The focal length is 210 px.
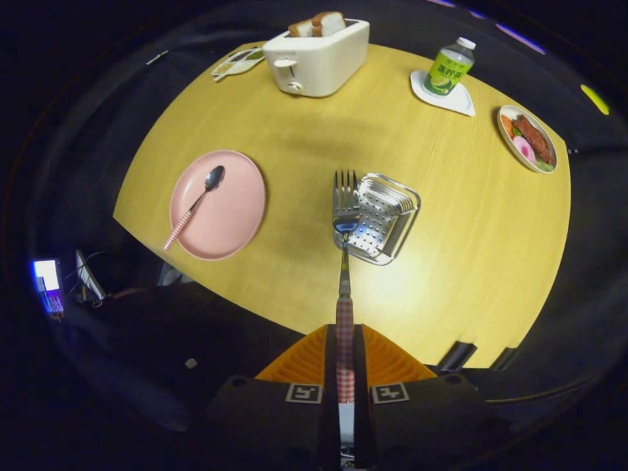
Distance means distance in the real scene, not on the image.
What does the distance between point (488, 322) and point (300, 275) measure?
362 mm

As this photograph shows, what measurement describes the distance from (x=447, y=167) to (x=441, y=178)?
0.028 metres

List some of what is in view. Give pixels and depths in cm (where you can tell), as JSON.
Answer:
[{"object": "table", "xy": [290, 131], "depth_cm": 34.4}, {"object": "fork", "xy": [345, 261]}]

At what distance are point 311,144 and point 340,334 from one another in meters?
0.326

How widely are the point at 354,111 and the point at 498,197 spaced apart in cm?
31.4

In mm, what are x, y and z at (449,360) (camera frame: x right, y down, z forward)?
(236, 264, 266)

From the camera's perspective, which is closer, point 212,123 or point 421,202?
point 421,202

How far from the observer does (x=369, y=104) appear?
31.9cm

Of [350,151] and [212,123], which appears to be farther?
[212,123]

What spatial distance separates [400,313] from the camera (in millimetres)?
297

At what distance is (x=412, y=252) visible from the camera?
29.7 centimetres

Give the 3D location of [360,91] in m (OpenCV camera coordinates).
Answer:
(0.076, -0.331, 0.326)

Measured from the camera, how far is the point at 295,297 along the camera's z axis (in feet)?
1.078

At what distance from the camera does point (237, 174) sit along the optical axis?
347 millimetres

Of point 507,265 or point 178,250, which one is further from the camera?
point 178,250

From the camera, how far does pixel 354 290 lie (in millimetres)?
312

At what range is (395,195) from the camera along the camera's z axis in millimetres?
295

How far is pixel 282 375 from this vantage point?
7.8 cm
